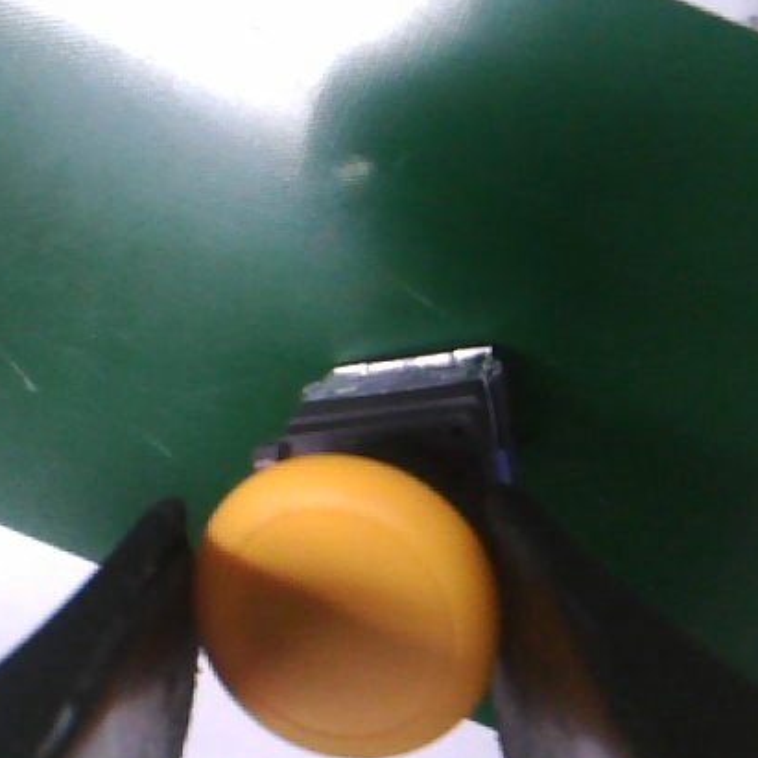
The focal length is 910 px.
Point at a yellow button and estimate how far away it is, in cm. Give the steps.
Location: (347, 596)
Edges: (196, 605), (497, 605)
Span in the image = 497 - 196 = 301 px
Actual span ≈ 3.3 cm
Depth = focal length * actual span / span in the image = 910 * 3.3 / 301 = 10.0 cm
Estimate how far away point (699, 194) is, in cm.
17.1
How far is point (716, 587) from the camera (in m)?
0.18
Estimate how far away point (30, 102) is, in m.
0.18
